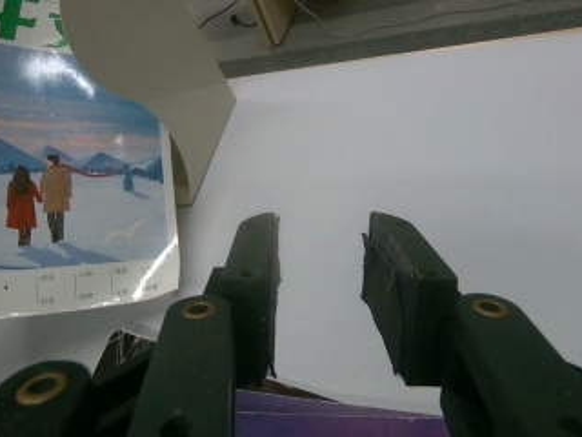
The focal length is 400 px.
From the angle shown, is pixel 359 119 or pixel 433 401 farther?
pixel 359 119

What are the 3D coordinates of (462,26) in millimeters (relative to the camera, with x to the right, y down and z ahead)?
(610, -682, 1403)

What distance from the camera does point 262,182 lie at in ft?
1.061

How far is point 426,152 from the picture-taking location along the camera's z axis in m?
0.285

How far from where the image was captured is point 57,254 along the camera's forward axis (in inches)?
9.70

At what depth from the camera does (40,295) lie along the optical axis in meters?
0.238

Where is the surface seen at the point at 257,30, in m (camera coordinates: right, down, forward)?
(-0.160, -0.897, 1.877)

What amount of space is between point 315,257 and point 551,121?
0.183m

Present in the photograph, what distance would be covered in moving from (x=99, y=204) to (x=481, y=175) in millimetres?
255

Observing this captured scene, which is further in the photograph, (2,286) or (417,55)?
(417,55)

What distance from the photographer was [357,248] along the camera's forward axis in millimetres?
259

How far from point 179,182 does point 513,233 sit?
0.849ft

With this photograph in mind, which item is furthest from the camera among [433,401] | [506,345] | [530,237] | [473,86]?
[473,86]

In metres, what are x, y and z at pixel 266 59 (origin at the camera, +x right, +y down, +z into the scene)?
(-0.106, -0.685, 1.699)

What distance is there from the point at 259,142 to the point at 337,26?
152.4cm

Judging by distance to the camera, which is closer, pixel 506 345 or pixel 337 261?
pixel 506 345

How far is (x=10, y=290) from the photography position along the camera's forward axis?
0.755ft

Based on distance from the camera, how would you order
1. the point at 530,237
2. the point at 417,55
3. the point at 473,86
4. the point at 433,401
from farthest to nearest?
the point at 417,55 > the point at 473,86 > the point at 530,237 > the point at 433,401

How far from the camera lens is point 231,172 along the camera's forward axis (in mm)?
344

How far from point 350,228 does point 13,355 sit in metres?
0.281

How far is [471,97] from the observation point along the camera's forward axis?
0.985 feet

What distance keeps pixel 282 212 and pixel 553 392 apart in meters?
0.252

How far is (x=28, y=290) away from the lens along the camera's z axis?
23.5 centimetres
